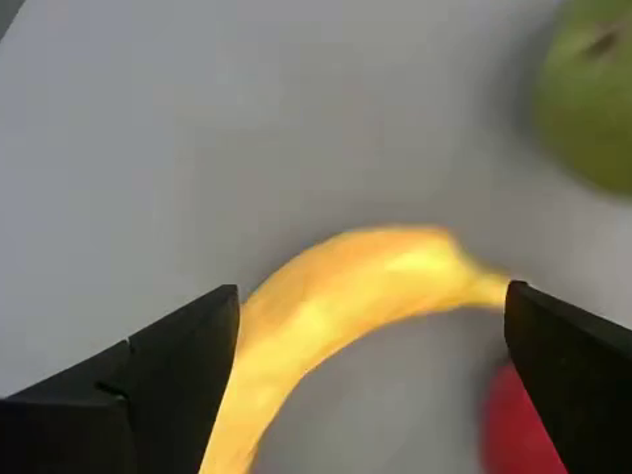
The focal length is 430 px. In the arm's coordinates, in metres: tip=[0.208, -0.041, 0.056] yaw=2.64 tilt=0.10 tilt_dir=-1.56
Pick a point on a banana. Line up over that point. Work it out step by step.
Banana: at (382, 275)
Spot straight below the gripper: (377, 259)
Error right in the picture: about 0.002 m
Error up in the picture: about -0.006 m
Picture right, in the arm's axes = (cos(yaw), sin(yaw)) = (cos(2.64), sin(2.64)) = (-0.877, 0.481)
Picture up, in the arm's axes = (-sin(yaw), cos(yaw)) = (-0.481, -0.877)
Move = error right * picture right + error up * picture up = 0.002 * (-0.877, 0.481) + (-0.006) * (-0.481, -0.877) = (0.001, 0.006) m
New position = tip + move = (0.208, -0.041) + (0.001, 0.006) = (0.209, -0.035) m
Length of the move = sqrt(0.001^2 + 0.006^2) = 0.006 m
Lined up before the move (within 0.02 m)? 0.006 < 0.02, so yes
